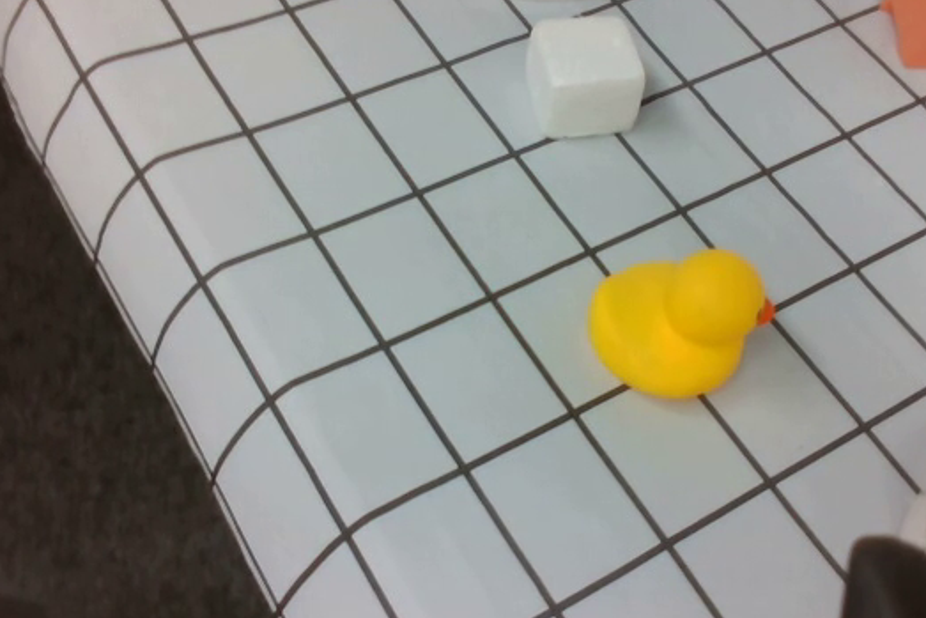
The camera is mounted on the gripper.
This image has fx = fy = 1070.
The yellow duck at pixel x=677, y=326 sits 32.7 centimetres from the camera.
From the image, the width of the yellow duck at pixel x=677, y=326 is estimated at 5.8 centimetres.
